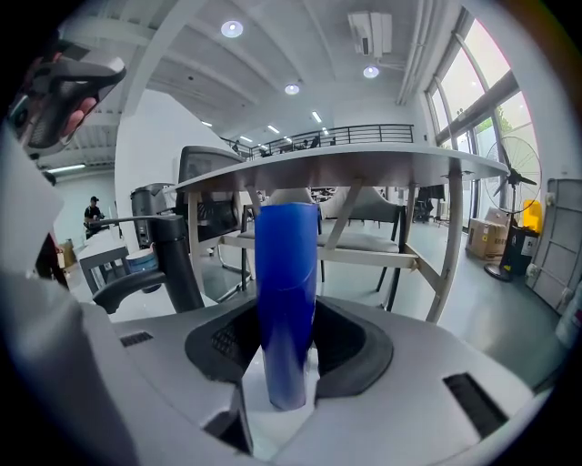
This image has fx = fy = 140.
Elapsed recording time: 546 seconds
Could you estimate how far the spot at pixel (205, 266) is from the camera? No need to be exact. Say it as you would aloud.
One thousand three hundred twenty-two millimetres.
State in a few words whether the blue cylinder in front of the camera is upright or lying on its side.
Standing upright
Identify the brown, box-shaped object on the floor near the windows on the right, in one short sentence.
It is a cardboard box.
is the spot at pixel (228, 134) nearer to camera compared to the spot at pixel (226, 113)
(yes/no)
No.
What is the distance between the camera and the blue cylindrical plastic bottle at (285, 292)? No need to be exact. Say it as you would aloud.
Seventy-three millimetres.
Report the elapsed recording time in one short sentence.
The elapsed recording time is 546 seconds.
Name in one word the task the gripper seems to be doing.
Grasping
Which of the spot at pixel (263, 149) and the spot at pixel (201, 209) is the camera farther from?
The spot at pixel (263, 149).
